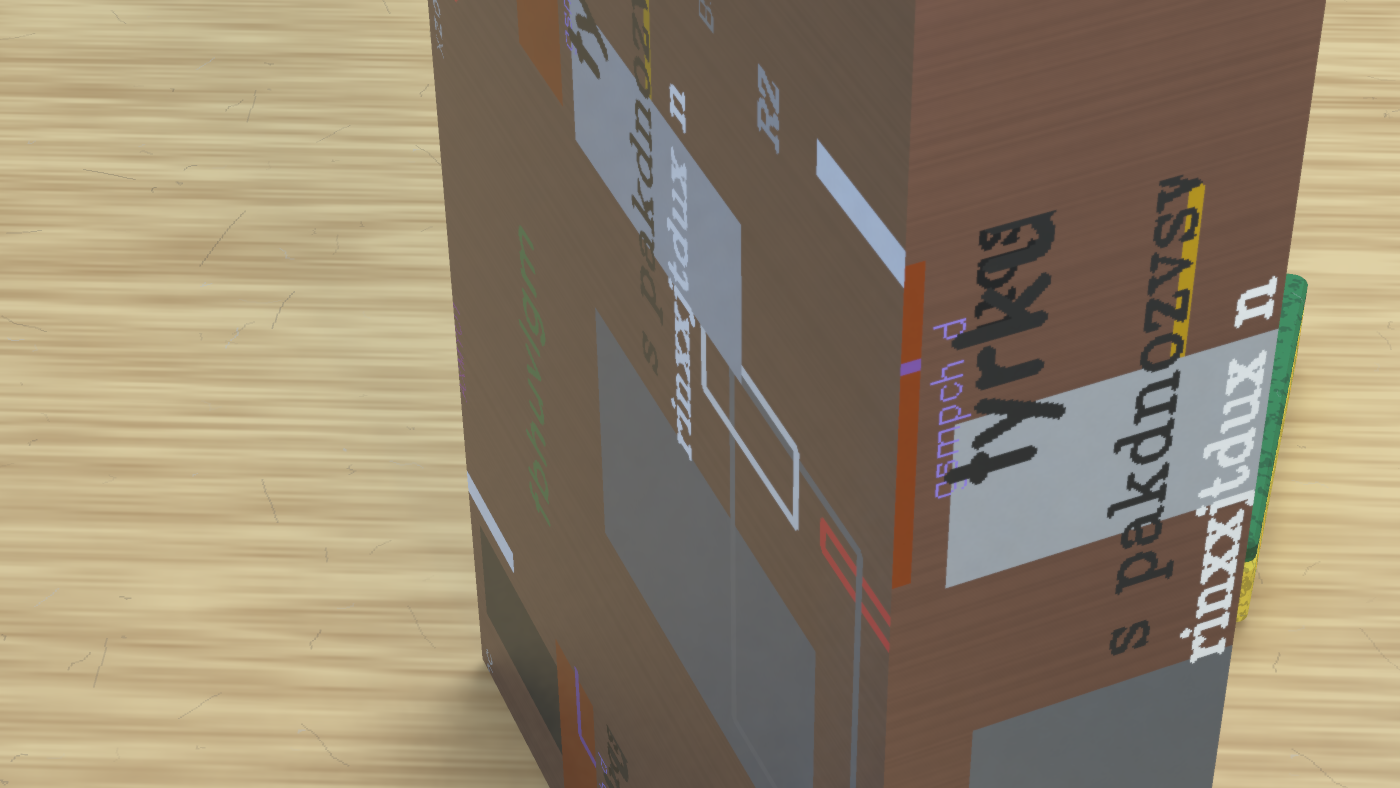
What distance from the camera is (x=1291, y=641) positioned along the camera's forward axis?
66.2cm

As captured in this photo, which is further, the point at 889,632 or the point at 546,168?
the point at 546,168

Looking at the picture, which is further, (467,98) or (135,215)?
(135,215)

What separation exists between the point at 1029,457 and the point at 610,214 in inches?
4.15

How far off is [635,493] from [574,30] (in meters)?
0.08

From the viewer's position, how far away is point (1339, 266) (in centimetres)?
76.1

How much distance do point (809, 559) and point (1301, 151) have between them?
94mm

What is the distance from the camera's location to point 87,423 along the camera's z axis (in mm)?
721

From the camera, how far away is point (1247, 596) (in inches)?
25.96

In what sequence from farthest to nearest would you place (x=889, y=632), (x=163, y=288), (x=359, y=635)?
1. (x=163, y=288)
2. (x=359, y=635)
3. (x=889, y=632)

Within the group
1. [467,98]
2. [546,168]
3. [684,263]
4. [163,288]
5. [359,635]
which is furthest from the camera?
[163,288]

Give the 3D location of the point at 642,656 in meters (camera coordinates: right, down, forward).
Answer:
(-0.010, 0.046, 0.531)

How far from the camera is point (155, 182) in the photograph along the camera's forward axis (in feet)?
2.60

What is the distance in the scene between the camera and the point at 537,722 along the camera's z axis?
62.5cm

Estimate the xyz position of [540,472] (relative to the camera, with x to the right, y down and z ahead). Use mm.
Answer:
(-30, 15, 565)

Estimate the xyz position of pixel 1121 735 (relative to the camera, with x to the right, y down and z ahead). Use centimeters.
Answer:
(6.1, 5.0, 44.1)

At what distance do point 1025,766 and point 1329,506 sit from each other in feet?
0.91

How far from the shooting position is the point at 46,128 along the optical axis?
2.668ft

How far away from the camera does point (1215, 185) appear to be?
379mm

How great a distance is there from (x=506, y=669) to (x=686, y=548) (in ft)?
0.53

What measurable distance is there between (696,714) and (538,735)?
0.12 m

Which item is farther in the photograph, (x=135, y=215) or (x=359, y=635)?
(x=135, y=215)

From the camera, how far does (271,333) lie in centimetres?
74.6
